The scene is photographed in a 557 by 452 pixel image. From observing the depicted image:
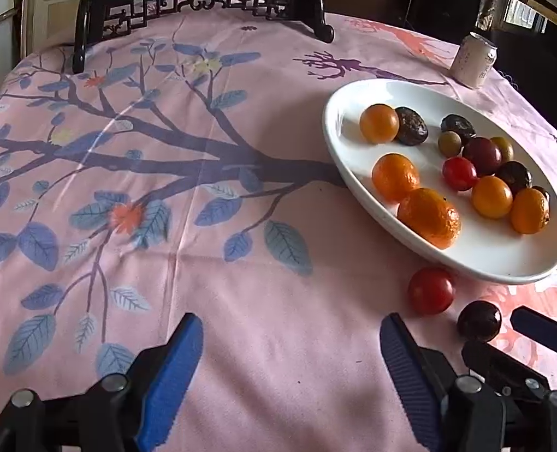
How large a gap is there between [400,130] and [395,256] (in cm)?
13.3

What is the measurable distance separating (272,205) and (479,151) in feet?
0.669

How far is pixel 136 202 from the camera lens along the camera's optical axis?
22.3 centimetres

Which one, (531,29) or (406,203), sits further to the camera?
(531,29)

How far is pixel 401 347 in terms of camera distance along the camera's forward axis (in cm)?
9.9

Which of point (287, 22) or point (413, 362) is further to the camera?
point (287, 22)

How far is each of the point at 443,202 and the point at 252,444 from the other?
0.593 ft

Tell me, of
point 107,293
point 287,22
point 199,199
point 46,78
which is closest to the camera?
point 107,293

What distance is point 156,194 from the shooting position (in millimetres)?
228

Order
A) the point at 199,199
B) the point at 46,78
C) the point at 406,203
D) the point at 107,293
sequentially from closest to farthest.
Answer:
the point at 107,293 < the point at 406,203 < the point at 199,199 < the point at 46,78

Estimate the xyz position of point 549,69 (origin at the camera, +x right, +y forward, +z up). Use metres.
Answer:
(1.211, 1.019, 0.719)

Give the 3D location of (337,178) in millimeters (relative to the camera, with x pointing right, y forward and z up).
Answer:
(46, 260, 37)

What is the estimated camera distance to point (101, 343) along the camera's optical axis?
157mm

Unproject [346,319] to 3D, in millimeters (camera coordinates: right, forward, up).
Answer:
(40, 190, -55)

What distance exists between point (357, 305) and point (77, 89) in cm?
37.0

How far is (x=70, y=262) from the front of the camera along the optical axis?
0.603 ft

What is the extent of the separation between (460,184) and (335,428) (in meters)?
0.221

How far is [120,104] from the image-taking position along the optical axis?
0.976 ft

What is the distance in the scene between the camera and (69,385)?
138 millimetres

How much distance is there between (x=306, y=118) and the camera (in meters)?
0.305

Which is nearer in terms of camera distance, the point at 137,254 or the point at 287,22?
the point at 137,254

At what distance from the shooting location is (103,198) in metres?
0.221

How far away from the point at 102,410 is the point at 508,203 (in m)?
0.301
